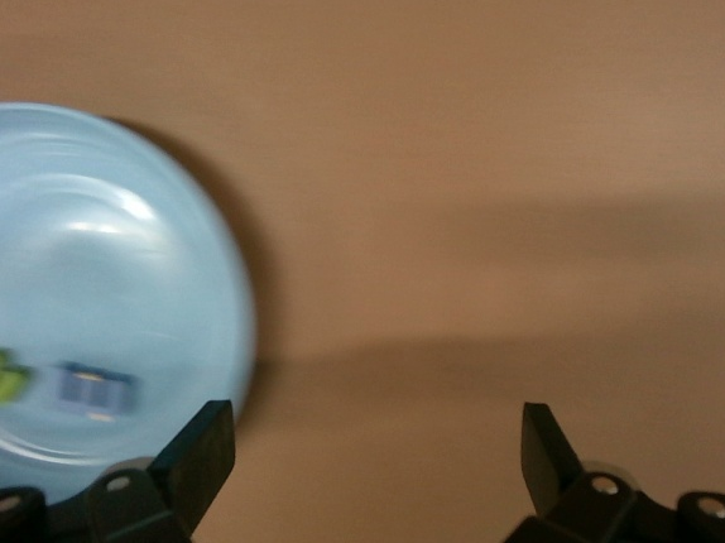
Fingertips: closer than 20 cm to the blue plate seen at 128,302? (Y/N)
Y
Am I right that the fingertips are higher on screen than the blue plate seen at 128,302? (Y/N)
N
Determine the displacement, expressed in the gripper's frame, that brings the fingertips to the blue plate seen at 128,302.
left 13.1 cm, up 2.6 cm, forward 8.4 cm
